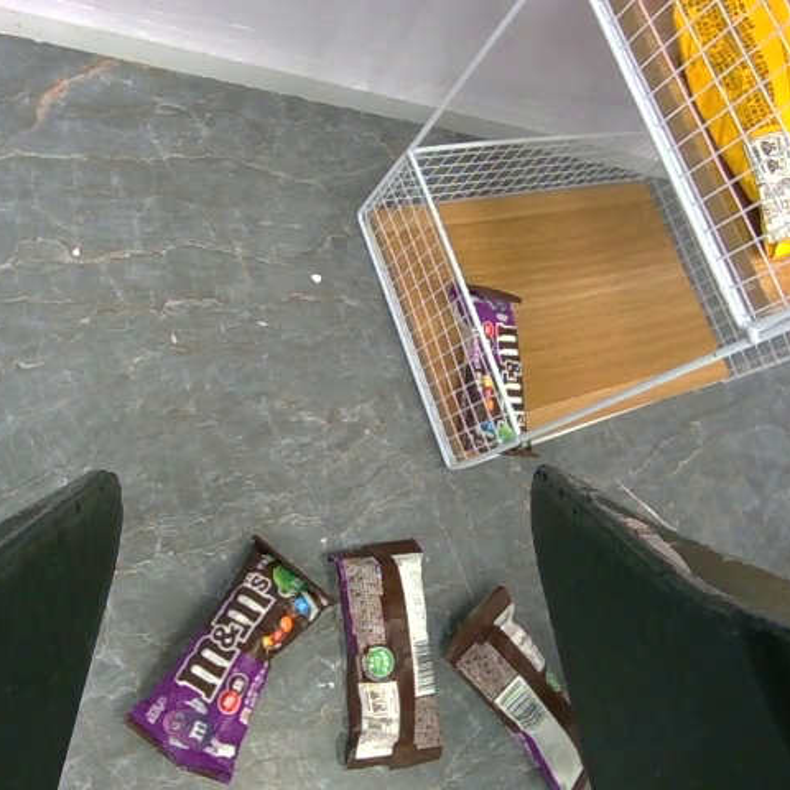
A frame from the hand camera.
**How far away along the pointing direction is the dark brown candy bag near (390, 690) from the gripper fingertips? Write numbers in words.**
Five centimetres.

**How close are the fingertips to the purple candy bag near (191, 715), distance-wise? Write numbers in words.**
Twenty-seven centimetres.

**Camera view: the dark brown candy bag near (390, 690) left or right of the gripper?**
Right.

